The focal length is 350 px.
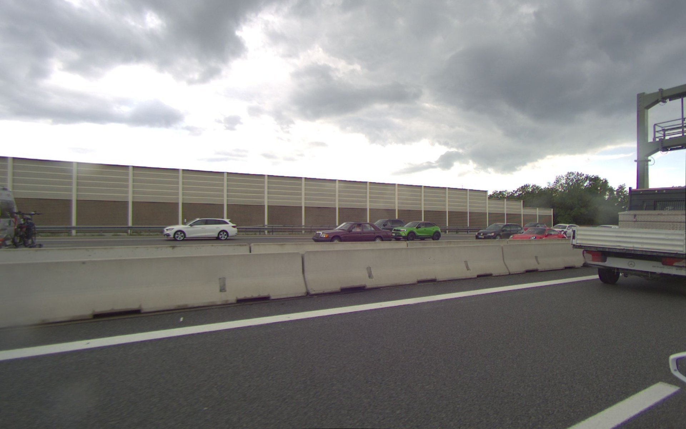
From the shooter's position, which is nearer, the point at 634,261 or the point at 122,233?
the point at 634,261

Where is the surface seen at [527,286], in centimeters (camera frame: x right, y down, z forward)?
(391, 143, 757)

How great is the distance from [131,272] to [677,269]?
9.51 metres

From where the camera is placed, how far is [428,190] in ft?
150

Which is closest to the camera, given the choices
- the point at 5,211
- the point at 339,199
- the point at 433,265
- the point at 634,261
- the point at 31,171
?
the point at 634,261

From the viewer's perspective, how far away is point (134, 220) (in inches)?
1227

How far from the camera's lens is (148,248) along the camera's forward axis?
30.3ft

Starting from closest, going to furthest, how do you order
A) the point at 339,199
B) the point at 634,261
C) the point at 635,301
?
1. the point at 634,261
2. the point at 635,301
3. the point at 339,199

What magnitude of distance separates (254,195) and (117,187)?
11.8 meters

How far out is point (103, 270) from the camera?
521 centimetres

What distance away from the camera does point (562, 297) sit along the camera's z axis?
6.69m

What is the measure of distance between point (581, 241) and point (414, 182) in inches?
1536

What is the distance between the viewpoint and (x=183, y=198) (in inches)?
1300

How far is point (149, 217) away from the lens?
3164 cm

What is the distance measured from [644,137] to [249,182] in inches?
1216

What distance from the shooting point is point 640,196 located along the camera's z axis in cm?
782

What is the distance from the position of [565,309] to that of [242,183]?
33.1 metres

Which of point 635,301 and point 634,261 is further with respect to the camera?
point 635,301

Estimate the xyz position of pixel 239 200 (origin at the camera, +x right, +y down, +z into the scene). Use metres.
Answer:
(-10.61, -1.56, 35.27)

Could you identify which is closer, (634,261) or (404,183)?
(634,261)

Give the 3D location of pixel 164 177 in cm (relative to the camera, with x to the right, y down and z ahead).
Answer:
(-1665, -353, 3240)

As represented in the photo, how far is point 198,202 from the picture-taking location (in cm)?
3347

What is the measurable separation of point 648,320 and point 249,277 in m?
6.38
